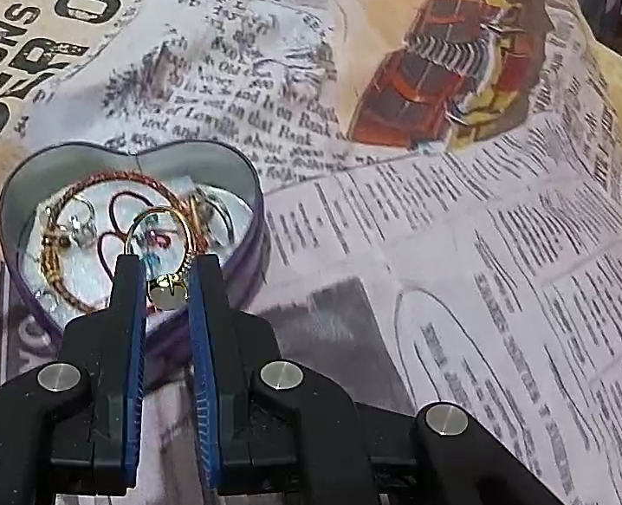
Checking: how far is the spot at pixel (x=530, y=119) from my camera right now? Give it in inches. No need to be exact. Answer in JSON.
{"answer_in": 11}
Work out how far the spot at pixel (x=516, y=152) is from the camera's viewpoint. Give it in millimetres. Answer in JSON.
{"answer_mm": 266}
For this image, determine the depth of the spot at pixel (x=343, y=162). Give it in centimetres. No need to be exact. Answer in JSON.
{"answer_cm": 25}
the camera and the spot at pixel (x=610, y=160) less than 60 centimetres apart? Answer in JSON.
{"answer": true}
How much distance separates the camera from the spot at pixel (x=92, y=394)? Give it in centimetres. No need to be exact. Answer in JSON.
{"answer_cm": 8}
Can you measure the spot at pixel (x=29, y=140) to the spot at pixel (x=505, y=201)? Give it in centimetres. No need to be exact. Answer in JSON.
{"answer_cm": 22}
